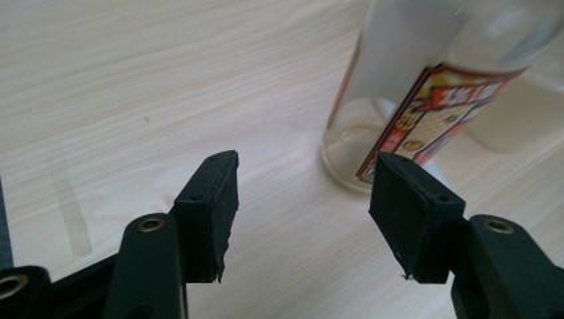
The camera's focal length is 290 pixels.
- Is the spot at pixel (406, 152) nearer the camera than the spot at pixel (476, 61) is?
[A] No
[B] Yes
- [A] No
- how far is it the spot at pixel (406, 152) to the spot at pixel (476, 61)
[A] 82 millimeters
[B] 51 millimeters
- [B] 51 millimeters
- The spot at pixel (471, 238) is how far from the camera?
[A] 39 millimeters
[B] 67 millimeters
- [B] 67 millimeters
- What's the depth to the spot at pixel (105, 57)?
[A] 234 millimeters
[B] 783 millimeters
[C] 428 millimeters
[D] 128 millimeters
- [A] 234 millimeters
